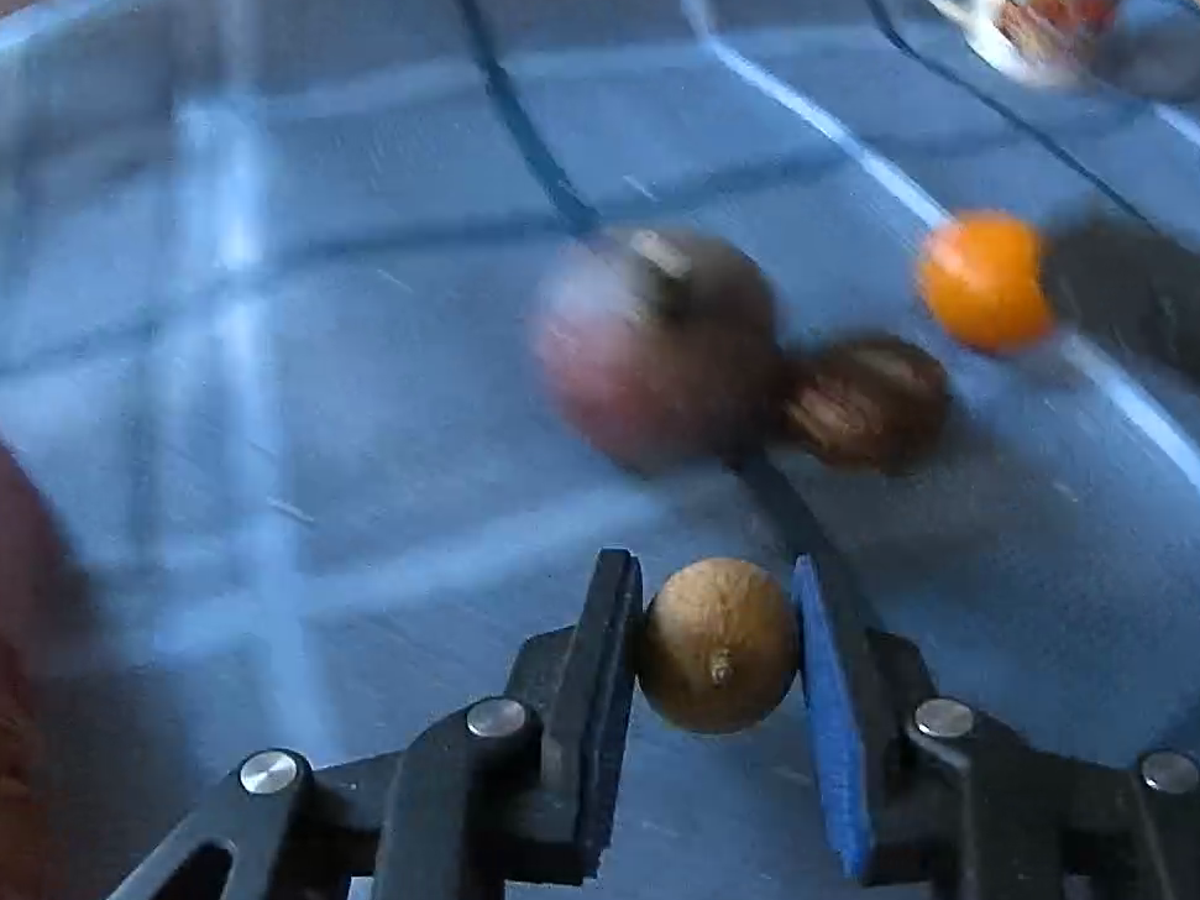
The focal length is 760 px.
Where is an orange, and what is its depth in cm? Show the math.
Position in the image: (986, 278)
Opposite edges: (971, 213), (994, 354)
Apparent size = √((994 - 971)² + (354 - 213)²) = 143 px
True size ≈ 3.8 cm
Depth = focal length × true size / apparent size = 760 × 3.8 / 143 = 20.2 cm
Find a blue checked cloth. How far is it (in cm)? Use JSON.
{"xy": [330, 265], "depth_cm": 19.2}
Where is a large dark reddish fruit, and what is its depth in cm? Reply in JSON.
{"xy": [651, 345], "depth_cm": 13.4}
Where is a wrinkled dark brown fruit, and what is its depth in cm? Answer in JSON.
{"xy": [861, 402], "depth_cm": 15.2}
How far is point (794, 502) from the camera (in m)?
0.158
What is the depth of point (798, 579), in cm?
11.6
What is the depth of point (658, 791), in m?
0.114
